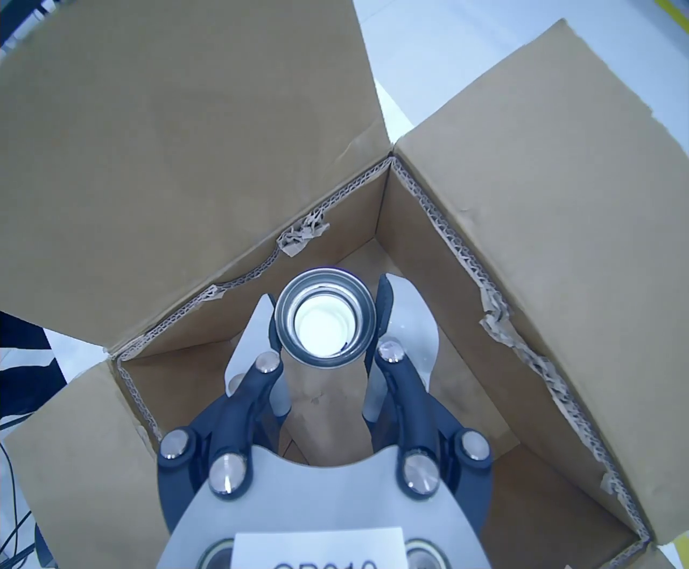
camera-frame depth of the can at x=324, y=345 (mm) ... 97
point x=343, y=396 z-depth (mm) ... 296
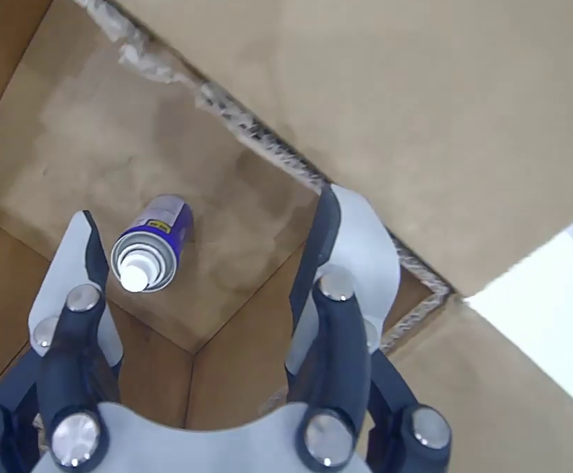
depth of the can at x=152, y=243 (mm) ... 199
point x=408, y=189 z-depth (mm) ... 144
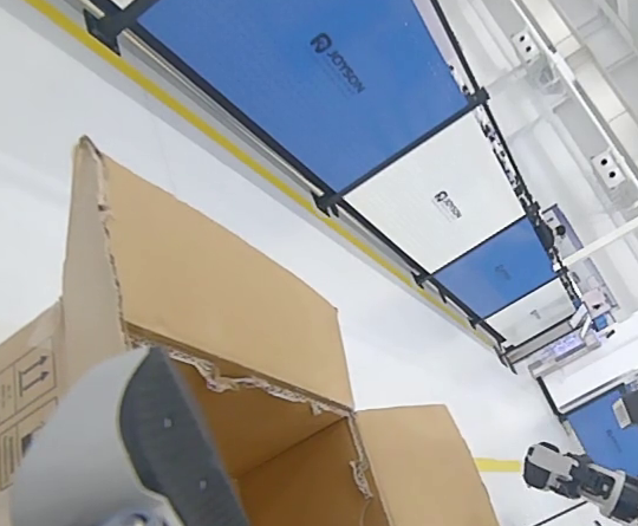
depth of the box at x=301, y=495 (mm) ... 557
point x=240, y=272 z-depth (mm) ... 505
